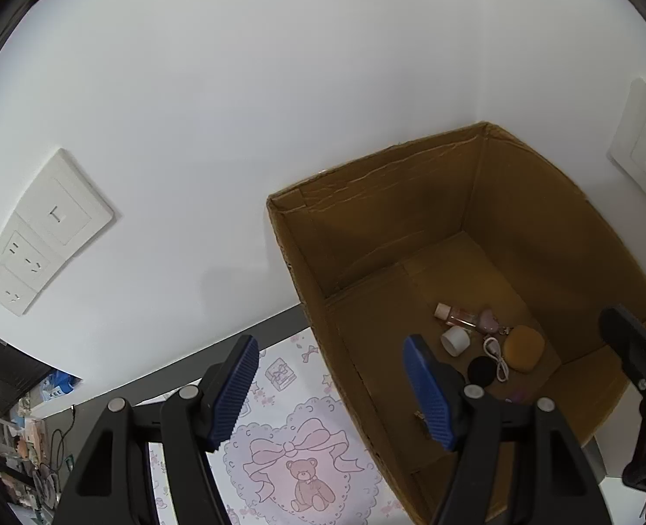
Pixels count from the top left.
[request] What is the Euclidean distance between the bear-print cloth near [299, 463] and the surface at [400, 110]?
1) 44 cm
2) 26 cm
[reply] 1) 44 cm
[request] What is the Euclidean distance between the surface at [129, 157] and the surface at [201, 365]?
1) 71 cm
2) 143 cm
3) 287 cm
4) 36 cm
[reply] 4) 36 cm
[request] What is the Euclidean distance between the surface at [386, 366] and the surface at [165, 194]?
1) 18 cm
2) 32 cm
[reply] 2) 32 cm
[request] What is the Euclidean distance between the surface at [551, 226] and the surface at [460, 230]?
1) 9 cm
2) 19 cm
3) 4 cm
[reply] 2) 19 cm
